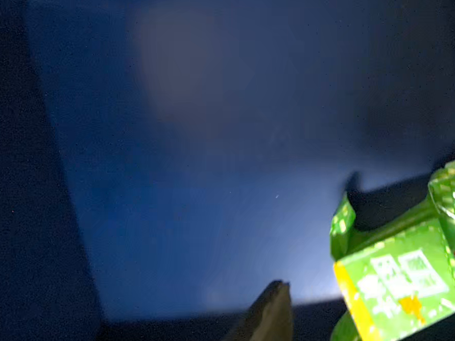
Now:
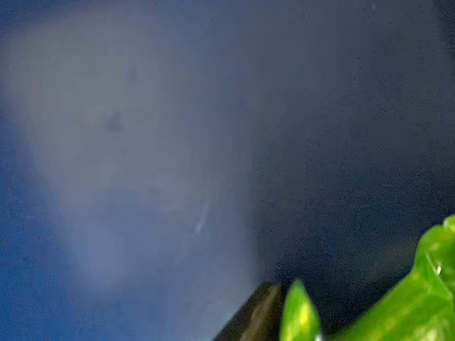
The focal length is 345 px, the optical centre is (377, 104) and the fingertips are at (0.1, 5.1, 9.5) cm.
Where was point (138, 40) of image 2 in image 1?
[243, 16]
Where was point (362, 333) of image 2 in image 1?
[383, 229]
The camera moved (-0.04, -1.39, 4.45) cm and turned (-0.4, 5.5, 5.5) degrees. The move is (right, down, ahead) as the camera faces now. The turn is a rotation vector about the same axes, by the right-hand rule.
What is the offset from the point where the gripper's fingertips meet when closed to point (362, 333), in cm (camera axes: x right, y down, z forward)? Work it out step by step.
In image 1: (383, 229)
Lens distortion: small
Without the rotation = (383, 229) rotated by (0.4, -5.5, -5.5) degrees = (362, 227)
Parallax in y = 227 - 333 = -106 px
Pixels from centre = 227 - 104 = 123 px
Depth = (focal length * move down - pixels from centre * move ahead) / parallax = (345 * (-1.39) - 123 * 4.45) / (-106) = (-479.55 - 547.35) / (-106) = -1026.9 / (-106) = 9.7 cm
Right of the camera ≈ -0.4 cm
Down from the camera ≈ 6.0 cm
Offset = (right, down, depth) - fingertips = (-0.4, 6.0, 9.7) - (0.1, 5.1, 9.5) = (-0.5, 0.9, 0.2) cm
Between the fingers? yes
